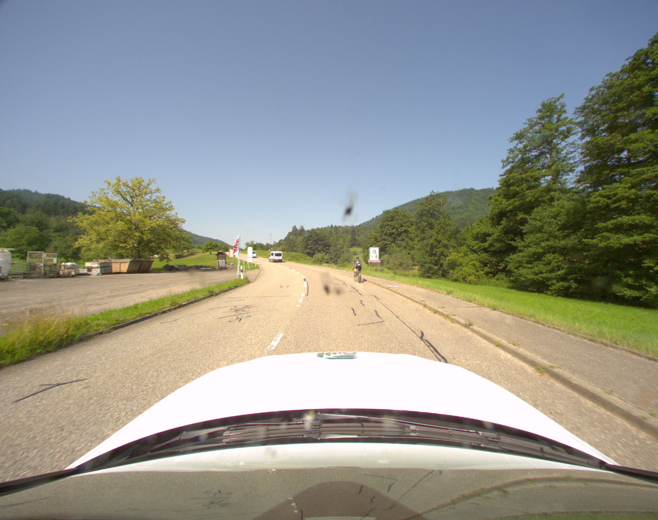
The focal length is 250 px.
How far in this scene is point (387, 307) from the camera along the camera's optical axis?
7790 mm

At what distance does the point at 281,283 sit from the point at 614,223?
22.8m

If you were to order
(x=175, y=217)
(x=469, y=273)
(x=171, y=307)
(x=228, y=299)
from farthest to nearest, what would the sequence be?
(x=469, y=273) → (x=175, y=217) → (x=228, y=299) → (x=171, y=307)

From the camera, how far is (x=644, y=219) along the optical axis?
15553mm

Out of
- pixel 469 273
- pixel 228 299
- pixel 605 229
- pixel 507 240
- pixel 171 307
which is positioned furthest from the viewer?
pixel 469 273

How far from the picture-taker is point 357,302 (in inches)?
344

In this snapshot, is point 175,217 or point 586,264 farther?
point 175,217

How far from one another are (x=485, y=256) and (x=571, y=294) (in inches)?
476

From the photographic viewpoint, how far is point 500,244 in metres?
33.3

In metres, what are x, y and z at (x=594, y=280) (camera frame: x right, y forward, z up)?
(25.86, 24.40, -2.20)

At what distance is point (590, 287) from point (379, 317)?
27.4m

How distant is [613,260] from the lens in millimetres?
21087

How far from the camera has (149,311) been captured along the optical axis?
720 centimetres

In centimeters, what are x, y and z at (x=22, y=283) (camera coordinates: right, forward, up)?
(-1873, 1481, -149)

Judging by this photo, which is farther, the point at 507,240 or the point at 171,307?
the point at 507,240

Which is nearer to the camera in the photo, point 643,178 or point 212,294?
point 212,294

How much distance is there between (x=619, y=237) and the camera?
16.2 m

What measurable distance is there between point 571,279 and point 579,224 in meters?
5.07

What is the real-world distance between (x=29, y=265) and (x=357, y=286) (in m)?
23.7

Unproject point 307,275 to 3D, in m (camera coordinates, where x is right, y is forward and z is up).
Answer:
(-2.50, 23.60, -1.59)

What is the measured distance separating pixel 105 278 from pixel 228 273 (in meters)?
11.0

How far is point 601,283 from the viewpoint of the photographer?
2059 cm

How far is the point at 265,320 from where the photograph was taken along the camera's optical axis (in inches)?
254
